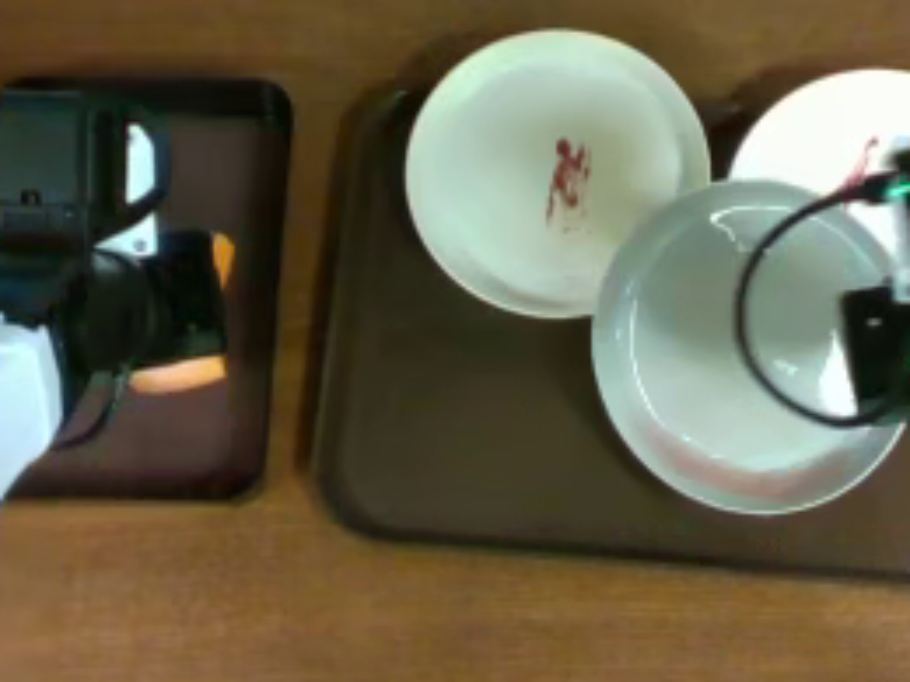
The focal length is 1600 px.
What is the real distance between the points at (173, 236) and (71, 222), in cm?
12.3
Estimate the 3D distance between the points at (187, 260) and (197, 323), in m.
0.032
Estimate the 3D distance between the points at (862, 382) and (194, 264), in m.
0.331
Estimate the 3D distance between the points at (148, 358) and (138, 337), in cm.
3.9
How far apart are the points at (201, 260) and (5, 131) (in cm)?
14.5
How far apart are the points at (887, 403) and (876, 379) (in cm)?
1.3
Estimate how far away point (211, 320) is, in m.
0.797
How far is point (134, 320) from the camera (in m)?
0.747
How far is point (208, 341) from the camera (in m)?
0.798
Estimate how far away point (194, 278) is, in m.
0.798
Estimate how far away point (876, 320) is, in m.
0.742
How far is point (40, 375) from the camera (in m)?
0.596
